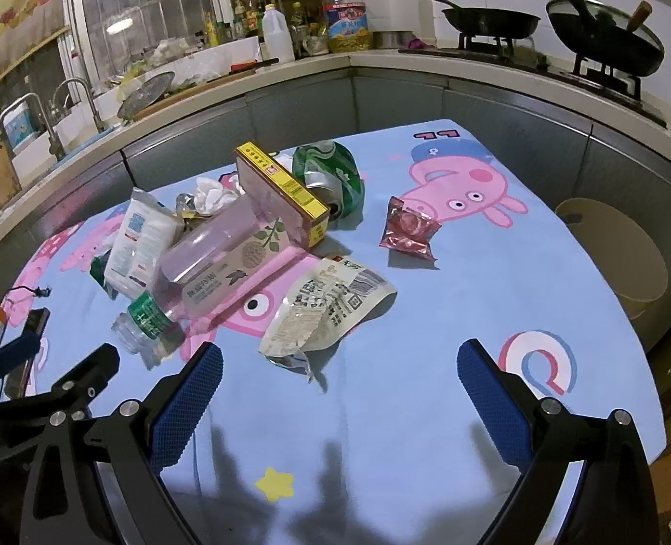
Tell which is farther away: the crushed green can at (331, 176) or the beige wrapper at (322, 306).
the crushed green can
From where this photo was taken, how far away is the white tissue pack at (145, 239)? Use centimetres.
24.2 cm
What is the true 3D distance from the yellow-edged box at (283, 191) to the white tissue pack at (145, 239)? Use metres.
0.143 m
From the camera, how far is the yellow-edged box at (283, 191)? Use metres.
0.253 m
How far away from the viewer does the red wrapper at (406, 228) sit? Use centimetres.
26.9 cm
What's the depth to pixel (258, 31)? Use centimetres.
92.7 cm
